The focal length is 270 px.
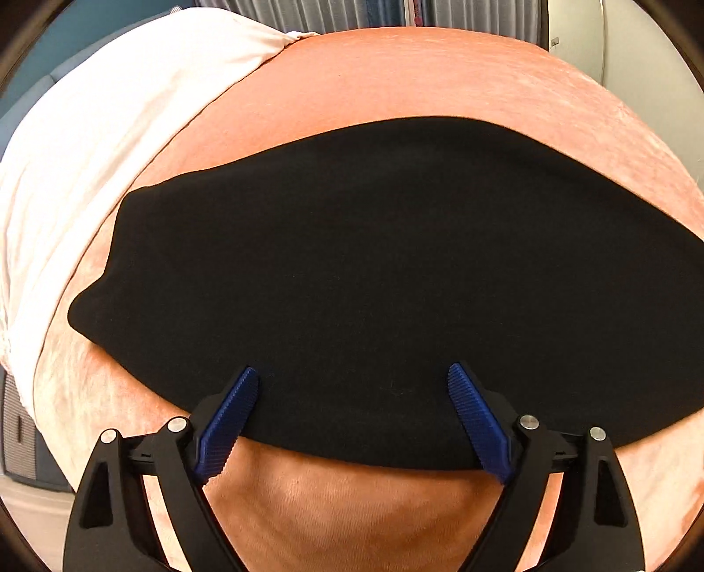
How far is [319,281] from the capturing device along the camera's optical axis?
0.130 meters

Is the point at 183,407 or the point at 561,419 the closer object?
the point at 561,419

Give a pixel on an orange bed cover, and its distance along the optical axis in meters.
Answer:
[418, 79], 0.280 meters

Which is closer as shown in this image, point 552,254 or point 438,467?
point 438,467

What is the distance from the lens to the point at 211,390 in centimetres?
11.4

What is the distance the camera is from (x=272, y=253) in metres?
0.141

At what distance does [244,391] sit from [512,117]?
1.077 ft

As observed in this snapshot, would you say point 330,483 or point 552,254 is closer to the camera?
point 330,483

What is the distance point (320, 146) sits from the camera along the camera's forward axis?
0.534 feet

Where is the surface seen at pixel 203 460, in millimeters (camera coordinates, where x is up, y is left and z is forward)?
(-46, 42, 57)

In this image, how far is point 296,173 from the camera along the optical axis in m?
0.159

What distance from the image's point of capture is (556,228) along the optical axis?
123 millimetres

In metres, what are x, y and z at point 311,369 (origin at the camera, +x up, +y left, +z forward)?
(-0.031, 0.019, 0.113)

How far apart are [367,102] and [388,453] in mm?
318

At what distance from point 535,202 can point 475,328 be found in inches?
3.71

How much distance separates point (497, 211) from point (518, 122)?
0.572 ft

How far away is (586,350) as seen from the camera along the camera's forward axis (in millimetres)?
93

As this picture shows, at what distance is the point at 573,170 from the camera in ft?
0.440
